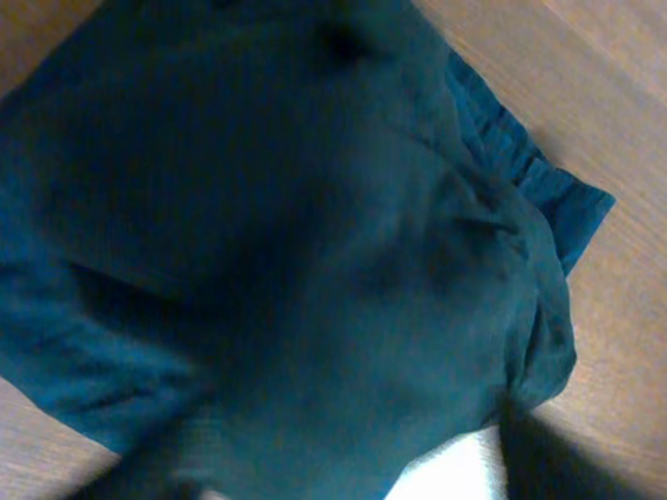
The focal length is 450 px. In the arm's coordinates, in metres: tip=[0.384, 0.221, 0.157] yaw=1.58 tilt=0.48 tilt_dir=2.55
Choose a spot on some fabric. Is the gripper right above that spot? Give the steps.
Fabric: at (224, 210)
Where the gripper would land: (285, 312)
Offset right in the picture ~ -0.026 m
Offset up in the picture ~ 0.044 m
Picture right, in the arm's axes = (cos(yaw), sin(yaw)) = (cos(1.58), sin(1.58)) = (-0.009, 1.000)
Picture up, in the arm's axes = (-sin(yaw), cos(yaw)) = (-1.000, -0.009)
Move = offset right * picture right + offset up * picture up = -0.026 * (-0.009, 1.000) + 0.044 * (-1.000, -0.009) = (-0.044, -0.026) m
Goal = tip + move = (0.384, 0.221) + (-0.044, -0.026) = (0.340, 0.195) m
Length of the move = sqrt((-0.044)**2 + (-0.026)**2) = 0.051 m
Lined up (within 0.02 m)? 0.051 >= 0.02, so no
